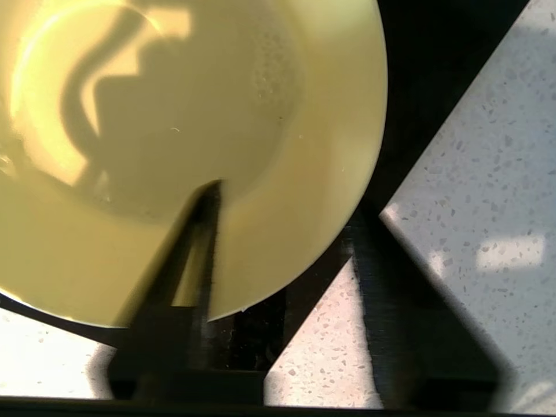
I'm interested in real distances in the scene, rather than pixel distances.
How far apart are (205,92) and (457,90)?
9.9 cm

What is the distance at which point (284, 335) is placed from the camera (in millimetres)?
183

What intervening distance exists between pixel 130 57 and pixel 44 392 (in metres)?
0.154

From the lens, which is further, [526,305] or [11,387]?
[526,305]

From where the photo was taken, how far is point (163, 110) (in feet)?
0.477

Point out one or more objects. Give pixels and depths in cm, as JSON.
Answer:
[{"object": "yellow bowl", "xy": [50, 145], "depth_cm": 13.9}]

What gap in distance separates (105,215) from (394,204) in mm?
122

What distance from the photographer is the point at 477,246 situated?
0.185 m

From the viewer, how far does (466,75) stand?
0.154 metres

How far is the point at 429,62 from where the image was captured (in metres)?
0.148

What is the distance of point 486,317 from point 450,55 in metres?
0.133

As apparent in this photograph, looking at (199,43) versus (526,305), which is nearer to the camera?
(199,43)

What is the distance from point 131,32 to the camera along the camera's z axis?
133 millimetres

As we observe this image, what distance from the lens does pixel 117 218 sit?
15.1 cm

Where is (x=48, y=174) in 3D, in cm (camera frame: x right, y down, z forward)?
(-8.9, -1.3, 14.1)

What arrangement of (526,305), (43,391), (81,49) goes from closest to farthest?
(81,49) < (43,391) < (526,305)

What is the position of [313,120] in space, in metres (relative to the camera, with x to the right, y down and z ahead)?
(0.013, -0.032, 0.142)

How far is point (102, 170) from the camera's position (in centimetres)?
14.6
